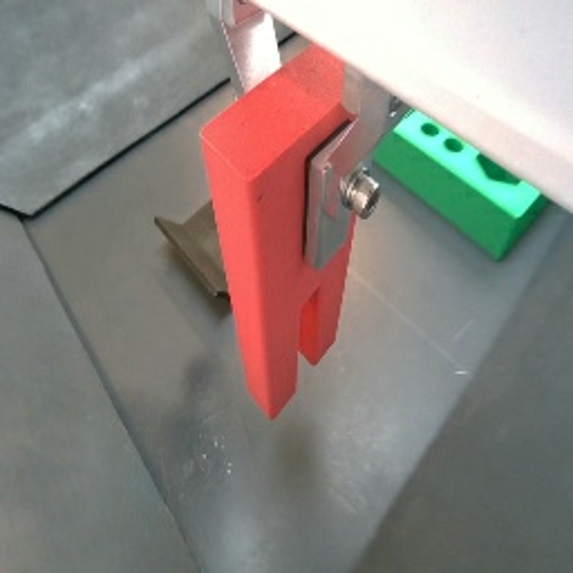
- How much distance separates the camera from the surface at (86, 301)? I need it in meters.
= 0.402
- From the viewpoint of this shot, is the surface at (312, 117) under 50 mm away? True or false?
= false
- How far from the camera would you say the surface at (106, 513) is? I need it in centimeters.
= 25.3
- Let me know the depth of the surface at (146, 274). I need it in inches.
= 16.2
